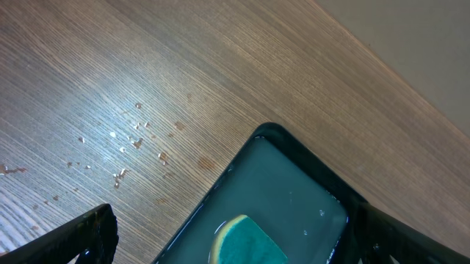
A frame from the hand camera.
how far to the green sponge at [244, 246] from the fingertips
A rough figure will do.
17 cm
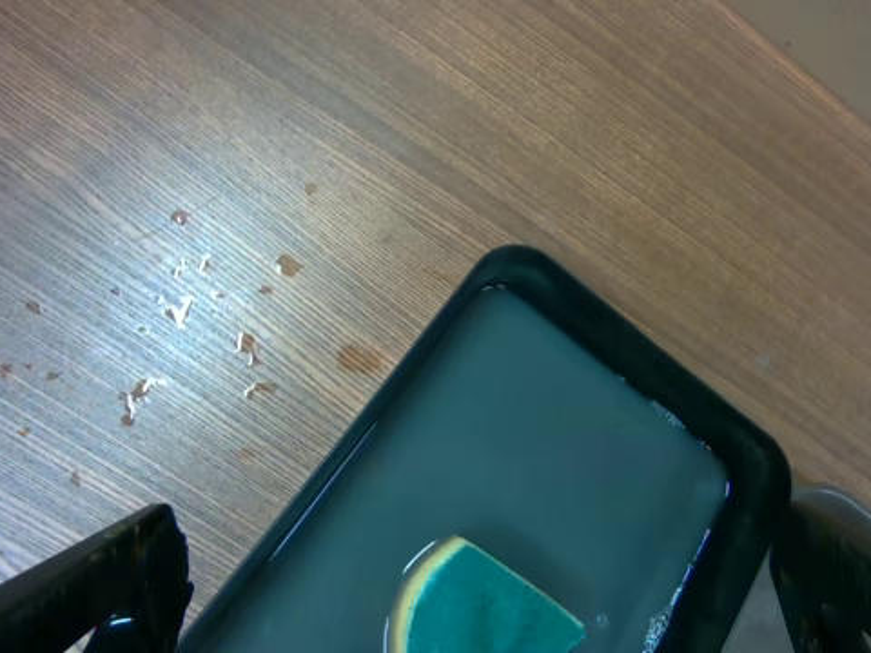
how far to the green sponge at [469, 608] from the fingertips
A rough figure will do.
16 cm
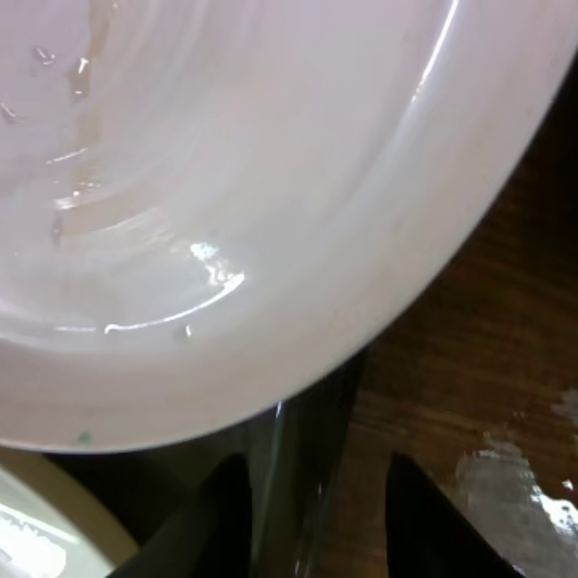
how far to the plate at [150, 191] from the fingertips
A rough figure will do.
6 cm
